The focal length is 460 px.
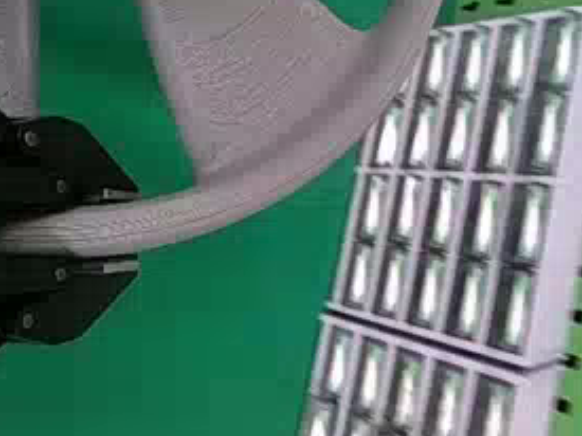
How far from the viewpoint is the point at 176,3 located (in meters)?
0.15

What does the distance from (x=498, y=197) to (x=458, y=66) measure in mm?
151

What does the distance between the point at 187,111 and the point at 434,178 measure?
360mm

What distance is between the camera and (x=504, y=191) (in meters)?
0.41

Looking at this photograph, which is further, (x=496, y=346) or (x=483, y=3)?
(x=483, y=3)

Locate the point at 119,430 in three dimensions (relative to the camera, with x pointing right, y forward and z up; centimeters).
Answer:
(-13.7, 36.8, -17.0)

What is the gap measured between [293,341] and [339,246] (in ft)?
0.40

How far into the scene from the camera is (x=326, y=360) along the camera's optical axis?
0.50 m

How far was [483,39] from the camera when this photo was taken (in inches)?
17.96

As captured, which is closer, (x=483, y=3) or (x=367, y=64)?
(x=367, y=64)

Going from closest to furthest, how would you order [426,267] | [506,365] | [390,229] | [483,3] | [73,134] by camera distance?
[73,134] < [506,365] < [426,267] < [390,229] < [483,3]

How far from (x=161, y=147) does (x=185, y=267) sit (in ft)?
0.34

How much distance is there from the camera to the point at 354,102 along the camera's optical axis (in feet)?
0.51

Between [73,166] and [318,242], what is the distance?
0.40 m

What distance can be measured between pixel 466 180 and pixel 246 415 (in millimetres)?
321

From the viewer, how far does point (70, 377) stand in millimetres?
342

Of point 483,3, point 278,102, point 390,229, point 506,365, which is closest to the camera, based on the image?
point 278,102

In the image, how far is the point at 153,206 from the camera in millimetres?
130

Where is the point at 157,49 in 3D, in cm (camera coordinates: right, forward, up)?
(-4.2, 15.0, 5.4)

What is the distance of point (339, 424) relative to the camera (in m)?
0.47

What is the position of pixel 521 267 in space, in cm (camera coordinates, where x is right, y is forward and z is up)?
(20.3, 38.7, -4.4)

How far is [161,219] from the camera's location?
0.13 m

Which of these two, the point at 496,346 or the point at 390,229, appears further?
the point at 390,229
